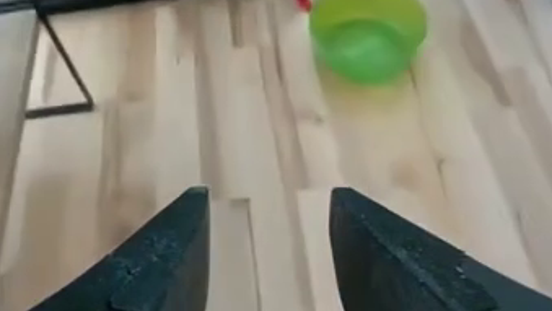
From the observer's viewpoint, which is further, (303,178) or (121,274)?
(303,178)

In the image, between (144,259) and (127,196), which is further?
(127,196)

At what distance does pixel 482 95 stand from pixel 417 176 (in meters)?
0.119

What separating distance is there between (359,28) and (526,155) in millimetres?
214

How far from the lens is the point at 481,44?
0.577 metres

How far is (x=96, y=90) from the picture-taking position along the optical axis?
567 millimetres

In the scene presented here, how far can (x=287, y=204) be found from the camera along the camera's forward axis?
0.493m

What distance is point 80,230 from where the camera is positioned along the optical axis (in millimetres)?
486

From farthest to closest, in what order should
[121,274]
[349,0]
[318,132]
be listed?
[349,0] > [318,132] > [121,274]

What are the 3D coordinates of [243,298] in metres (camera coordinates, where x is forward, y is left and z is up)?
(0.452, 0.029, -0.120)

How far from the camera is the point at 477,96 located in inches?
21.42

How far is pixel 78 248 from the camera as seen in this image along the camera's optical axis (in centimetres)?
47.8

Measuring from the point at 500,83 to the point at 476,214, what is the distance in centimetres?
15.1

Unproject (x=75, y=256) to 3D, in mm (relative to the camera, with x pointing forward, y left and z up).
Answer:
(473, 183, -92)

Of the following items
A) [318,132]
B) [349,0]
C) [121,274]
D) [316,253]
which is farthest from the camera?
[349,0]

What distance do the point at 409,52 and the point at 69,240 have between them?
0.386 meters

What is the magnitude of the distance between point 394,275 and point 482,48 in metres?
0.553

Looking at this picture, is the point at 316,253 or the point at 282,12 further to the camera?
the point at 282,12

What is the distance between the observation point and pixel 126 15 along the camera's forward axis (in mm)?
621

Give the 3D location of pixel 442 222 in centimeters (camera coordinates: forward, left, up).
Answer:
(47.9, -14.2, -5.7)

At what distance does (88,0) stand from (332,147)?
1.163ft

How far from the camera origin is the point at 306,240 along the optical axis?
1.559 feet

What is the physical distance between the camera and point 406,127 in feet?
1.732
